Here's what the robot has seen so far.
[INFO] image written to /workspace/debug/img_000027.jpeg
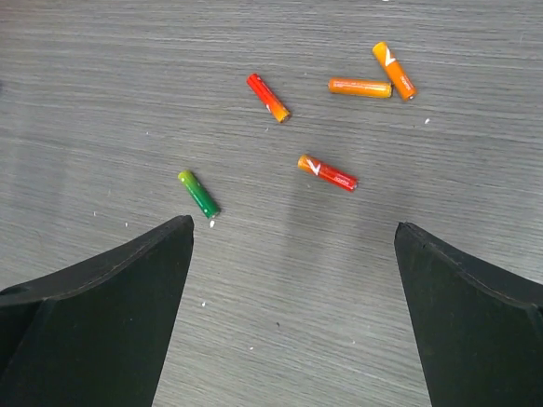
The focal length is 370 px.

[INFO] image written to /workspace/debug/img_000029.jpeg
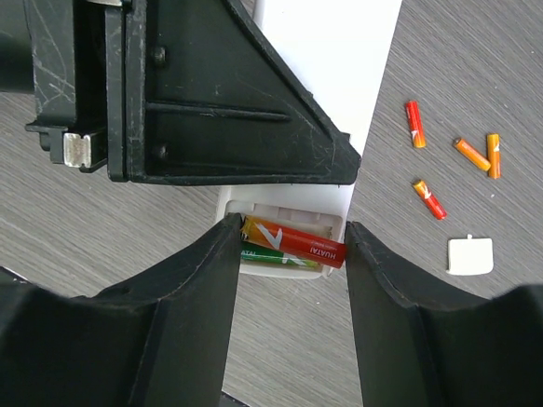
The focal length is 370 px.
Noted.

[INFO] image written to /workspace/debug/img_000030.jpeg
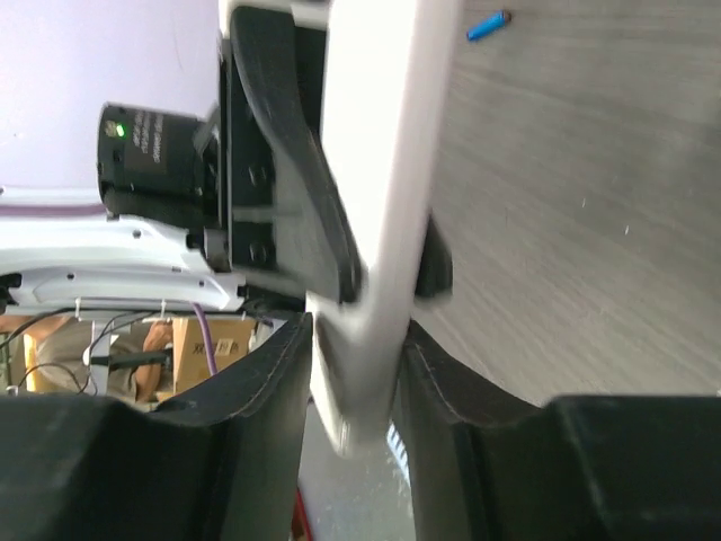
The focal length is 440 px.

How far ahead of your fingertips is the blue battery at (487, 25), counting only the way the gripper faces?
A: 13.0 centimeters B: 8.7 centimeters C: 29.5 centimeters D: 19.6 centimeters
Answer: C
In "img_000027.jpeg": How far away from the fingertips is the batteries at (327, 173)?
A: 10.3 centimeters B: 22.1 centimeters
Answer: A
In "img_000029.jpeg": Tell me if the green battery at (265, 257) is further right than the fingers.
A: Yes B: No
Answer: B
